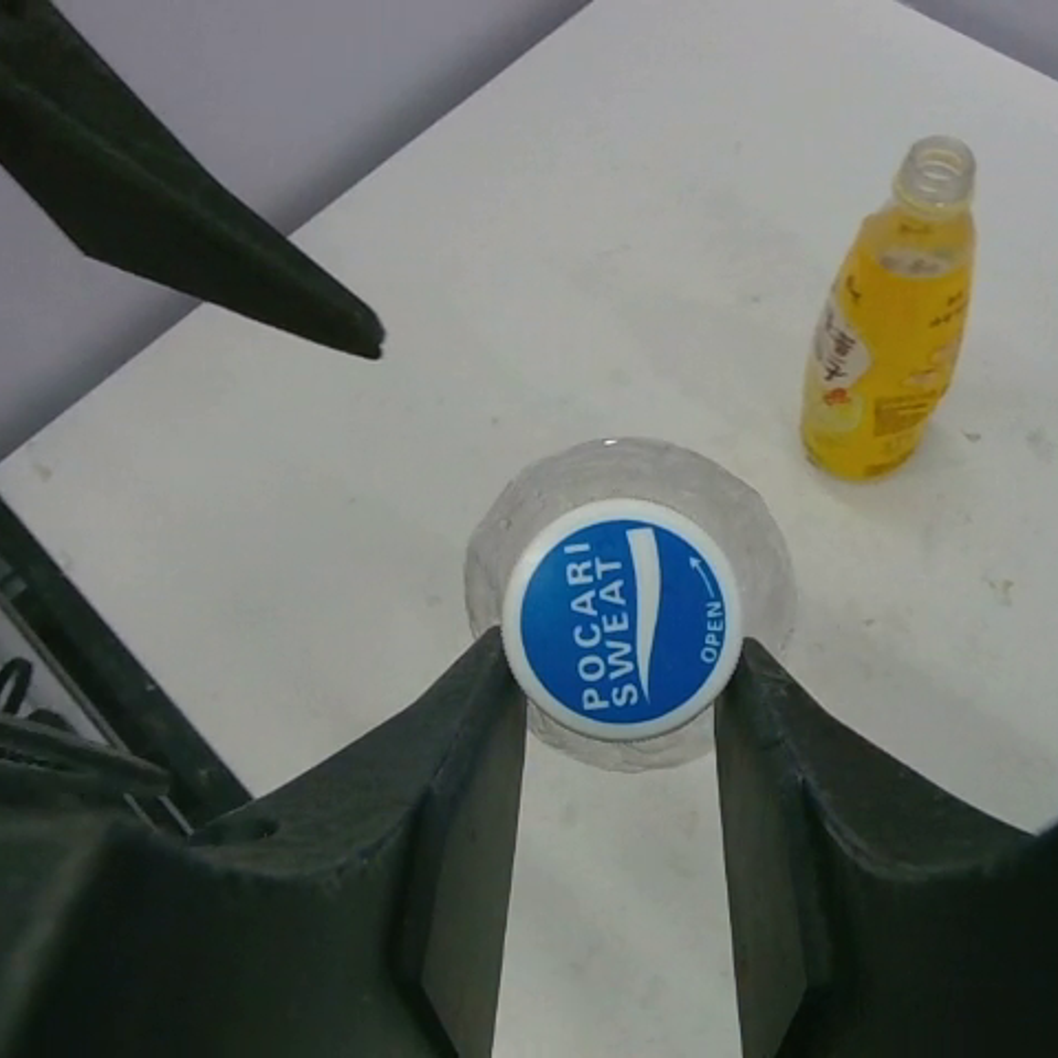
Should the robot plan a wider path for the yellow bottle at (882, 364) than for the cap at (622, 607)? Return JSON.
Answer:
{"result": "yes"}
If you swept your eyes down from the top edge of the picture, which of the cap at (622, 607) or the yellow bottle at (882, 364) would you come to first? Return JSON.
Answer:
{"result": "the yellow bottle"}
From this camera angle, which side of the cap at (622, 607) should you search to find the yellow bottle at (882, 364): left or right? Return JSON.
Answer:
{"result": "right"}
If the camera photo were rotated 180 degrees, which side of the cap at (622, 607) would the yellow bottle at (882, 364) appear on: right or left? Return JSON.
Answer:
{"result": "left"}
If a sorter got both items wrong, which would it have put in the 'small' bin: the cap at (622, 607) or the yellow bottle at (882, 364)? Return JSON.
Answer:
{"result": "the yellow bottle"}
